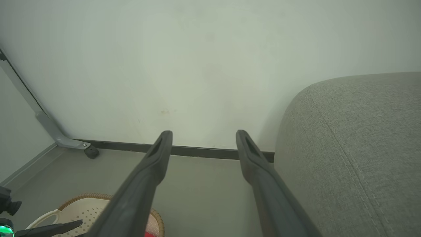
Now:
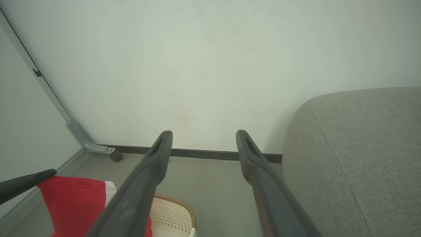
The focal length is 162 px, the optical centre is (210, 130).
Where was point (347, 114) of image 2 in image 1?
[359, 99]
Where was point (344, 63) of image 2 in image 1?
[350, 42]
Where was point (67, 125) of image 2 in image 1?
[37, 116]
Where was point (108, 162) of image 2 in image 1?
[83, 159]
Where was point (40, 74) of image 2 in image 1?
[5, 58]
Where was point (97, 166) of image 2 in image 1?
[70, 163]
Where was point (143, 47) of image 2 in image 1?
[112, 22]
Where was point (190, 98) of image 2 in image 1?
[169, 85]
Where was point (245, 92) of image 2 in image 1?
[233, 79]
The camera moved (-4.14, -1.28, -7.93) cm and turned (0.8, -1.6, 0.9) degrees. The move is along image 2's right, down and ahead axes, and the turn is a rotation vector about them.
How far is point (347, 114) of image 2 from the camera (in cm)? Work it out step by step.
Same point in image 1: (359, 99)
Lens distortion: too large to triangulate
Depth ≈ 29.1 cm
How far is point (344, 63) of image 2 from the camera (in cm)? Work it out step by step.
Same point in image 1: (350, 42)
Lens distortion: too large to triangulate
Depth ≈ 39.9 cm
